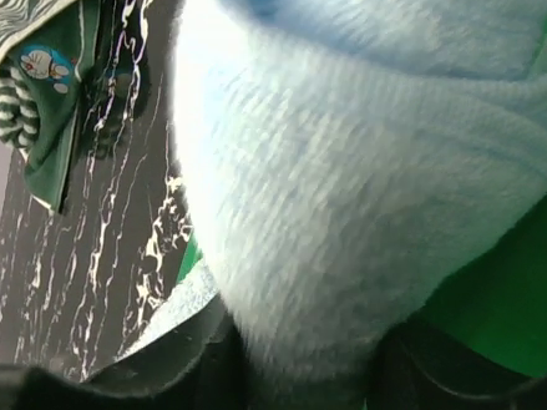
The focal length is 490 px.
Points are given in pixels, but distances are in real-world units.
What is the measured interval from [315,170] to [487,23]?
3.9 centimetres

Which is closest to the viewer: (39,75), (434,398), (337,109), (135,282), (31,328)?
(434,398)

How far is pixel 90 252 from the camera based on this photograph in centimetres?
44.9

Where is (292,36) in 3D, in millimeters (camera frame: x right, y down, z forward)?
(3, -28, 82)

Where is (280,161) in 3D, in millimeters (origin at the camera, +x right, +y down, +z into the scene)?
(1, -8, 86)

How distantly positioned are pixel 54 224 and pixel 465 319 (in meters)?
0.491

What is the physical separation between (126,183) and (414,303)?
0.332 m

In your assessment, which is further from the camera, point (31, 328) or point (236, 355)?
point (31, 328)

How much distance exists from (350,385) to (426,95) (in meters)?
0.068

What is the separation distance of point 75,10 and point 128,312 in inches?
11.23

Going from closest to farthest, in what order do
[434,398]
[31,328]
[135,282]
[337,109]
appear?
[434,398] → [337,109] → [135,282] → [31,328]

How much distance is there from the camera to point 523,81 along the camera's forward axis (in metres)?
0.083

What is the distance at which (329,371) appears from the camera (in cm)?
10.6

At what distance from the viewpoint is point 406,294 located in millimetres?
97

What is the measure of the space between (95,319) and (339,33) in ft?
1.315

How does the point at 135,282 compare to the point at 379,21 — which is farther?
the point at 135,282

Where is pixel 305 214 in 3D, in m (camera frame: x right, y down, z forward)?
(0.006, 0.002, 0.087)

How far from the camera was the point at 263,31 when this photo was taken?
0.083 m

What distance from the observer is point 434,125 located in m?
0.080

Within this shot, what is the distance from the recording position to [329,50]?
82mm

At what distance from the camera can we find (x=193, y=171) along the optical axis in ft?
0.319

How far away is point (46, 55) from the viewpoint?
0.477 meters

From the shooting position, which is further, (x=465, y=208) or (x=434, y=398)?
(x=465, y=208)
